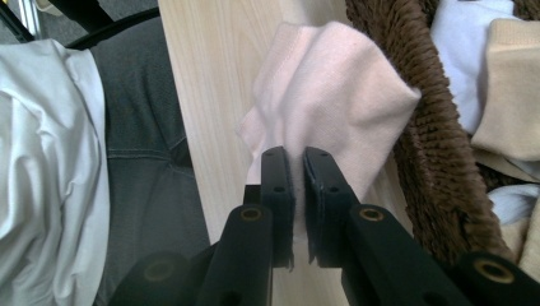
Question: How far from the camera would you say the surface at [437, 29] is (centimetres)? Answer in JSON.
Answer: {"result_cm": 18.1}

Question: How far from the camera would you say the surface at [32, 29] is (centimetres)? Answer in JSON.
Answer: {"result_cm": 118.8}

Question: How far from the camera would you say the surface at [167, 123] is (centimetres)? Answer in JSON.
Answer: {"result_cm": 35.6}

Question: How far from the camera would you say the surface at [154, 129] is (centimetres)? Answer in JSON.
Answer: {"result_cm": 34.9}

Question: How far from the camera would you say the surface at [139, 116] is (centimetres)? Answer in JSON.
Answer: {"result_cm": 34.1}

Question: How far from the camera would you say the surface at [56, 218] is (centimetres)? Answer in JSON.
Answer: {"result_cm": 28.1}

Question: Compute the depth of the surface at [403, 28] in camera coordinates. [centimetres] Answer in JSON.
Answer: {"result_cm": 10.5}

